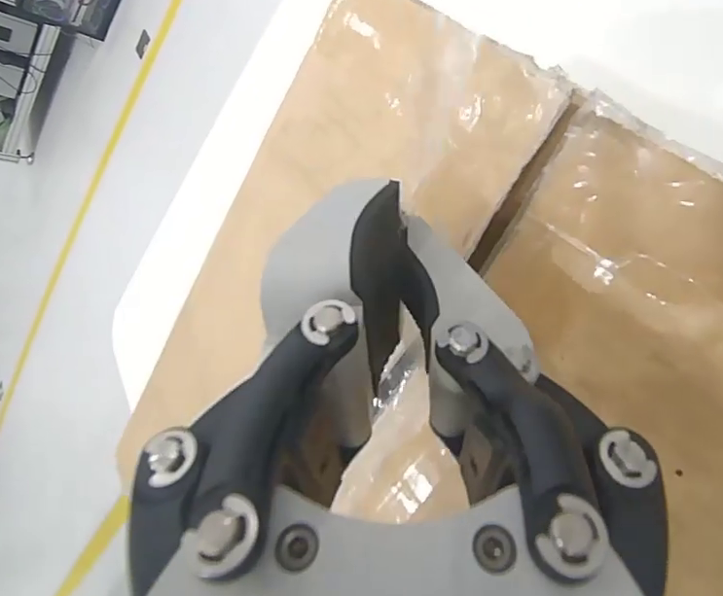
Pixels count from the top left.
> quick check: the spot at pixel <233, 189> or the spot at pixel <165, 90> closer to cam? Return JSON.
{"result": "spot at pixel <233, 189>"}
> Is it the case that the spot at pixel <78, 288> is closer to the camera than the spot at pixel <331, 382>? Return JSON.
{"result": false}
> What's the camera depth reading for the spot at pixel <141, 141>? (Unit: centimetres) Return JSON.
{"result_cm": 212.1}
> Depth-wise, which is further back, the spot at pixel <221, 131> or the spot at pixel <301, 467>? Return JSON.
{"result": "spot at pixel <221, 131>"}
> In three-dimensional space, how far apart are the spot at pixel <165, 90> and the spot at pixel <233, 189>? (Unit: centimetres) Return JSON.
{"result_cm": 180.0}
